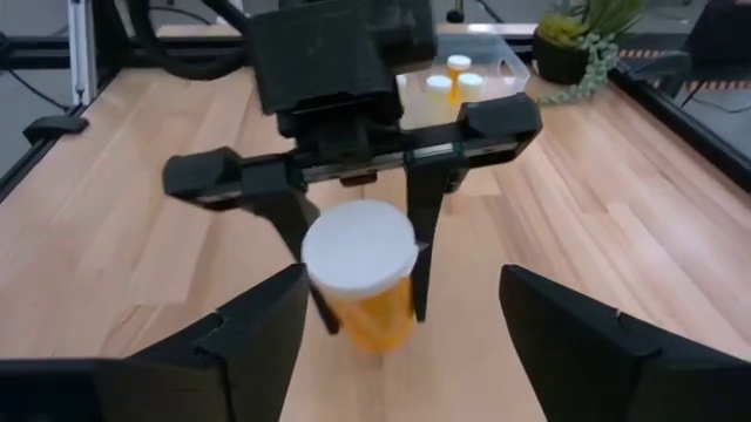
Jaw opening for the small medicine bottle at (360, 251)? Measure in millimeters. No need to be exact.
Answer:
41
How far away does the small green potted plant at (575, 48) sit from the point where this was shot? Measure in millimeters. No need to be exact.
Answer:
509
Estimate the distance between the camera and the small medicine bottle at (360, 251). Measure in millimeters. No need to be exact.
Answer:
155
